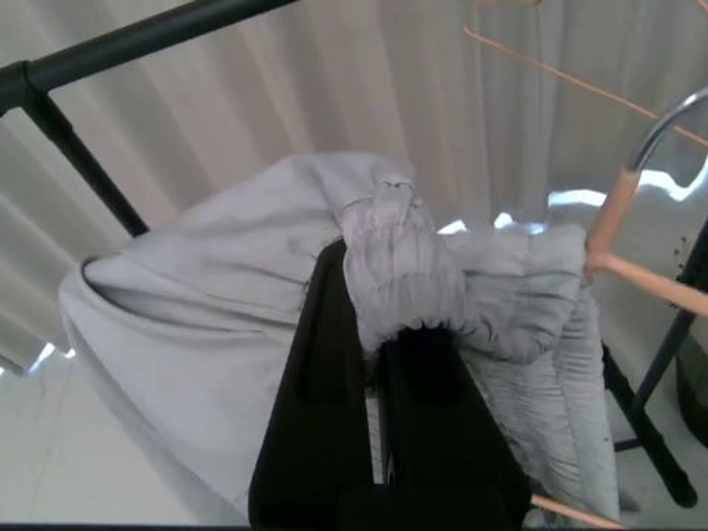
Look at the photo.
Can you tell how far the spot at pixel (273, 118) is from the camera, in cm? 119 cm
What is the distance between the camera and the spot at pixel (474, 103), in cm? 126 cm
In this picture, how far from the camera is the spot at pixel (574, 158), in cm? 149 cm
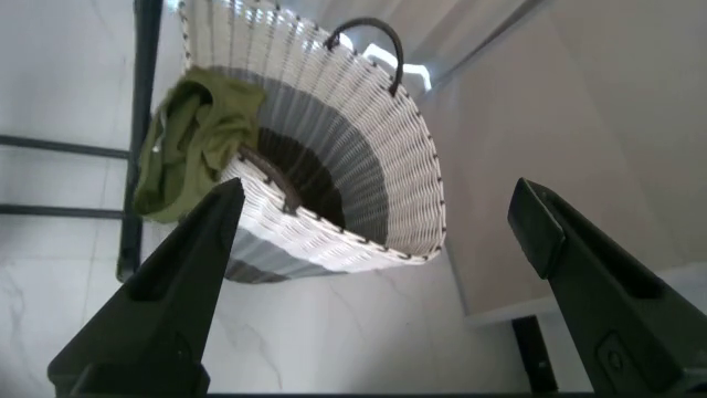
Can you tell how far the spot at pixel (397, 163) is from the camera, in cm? 70 cm
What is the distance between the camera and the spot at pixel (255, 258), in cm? 64 cm
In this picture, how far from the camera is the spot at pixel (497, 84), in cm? 113 cm
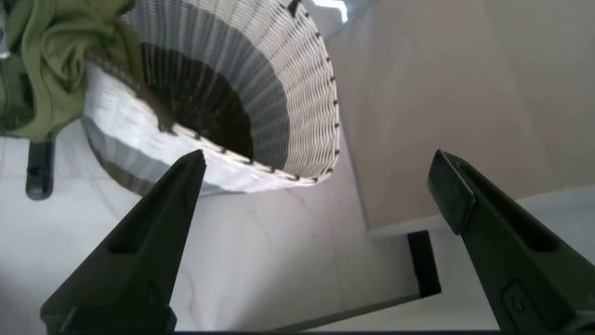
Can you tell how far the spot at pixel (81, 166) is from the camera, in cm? 67 cm
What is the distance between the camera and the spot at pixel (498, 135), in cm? 77 cm
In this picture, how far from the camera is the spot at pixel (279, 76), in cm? 63 cm
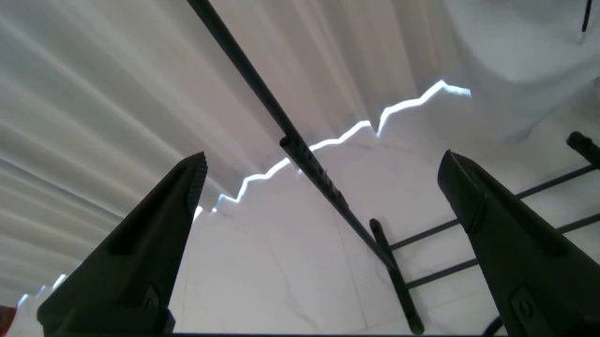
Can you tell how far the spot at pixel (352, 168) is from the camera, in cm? 136 cm
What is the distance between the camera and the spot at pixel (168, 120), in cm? 124 cm
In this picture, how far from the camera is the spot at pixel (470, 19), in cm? 50 cm
